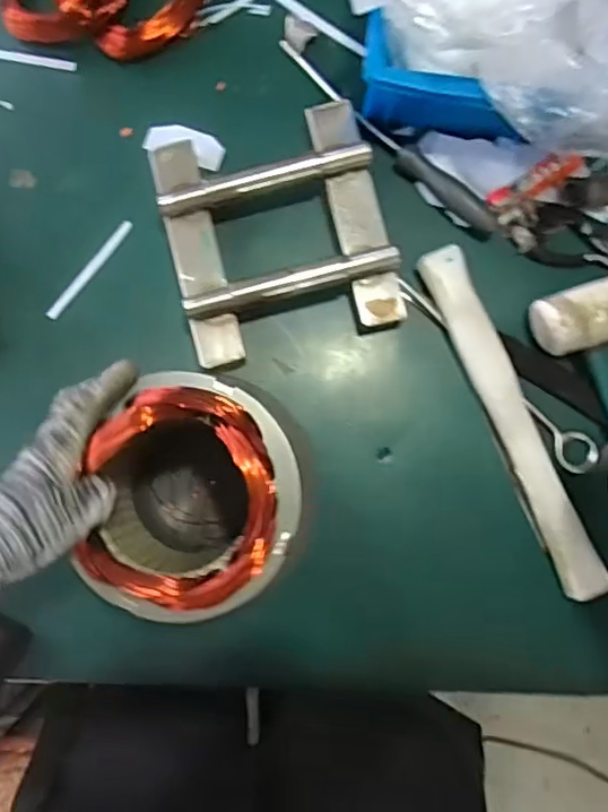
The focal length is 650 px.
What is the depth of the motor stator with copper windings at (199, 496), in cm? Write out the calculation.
Endpoints: (183, 370), (183, 623)
Real size ≈ 18.0 cm
Size in pixels = 623 - 370 = 253 px
Depth = focal length × real size / size in pixels = 650 × 18.0 / 253 = 46.2 cm
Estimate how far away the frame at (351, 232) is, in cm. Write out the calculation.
Endpoints: (314, 105), (370, 329)
Real size ≈ 19.5 cm
Size in pixels = √((370 - 314)² + (329 - 105)²) = 231 px
Depth = focal length × real size / size in pixels = 650 × 19.5 / 231 = 54.9 cm
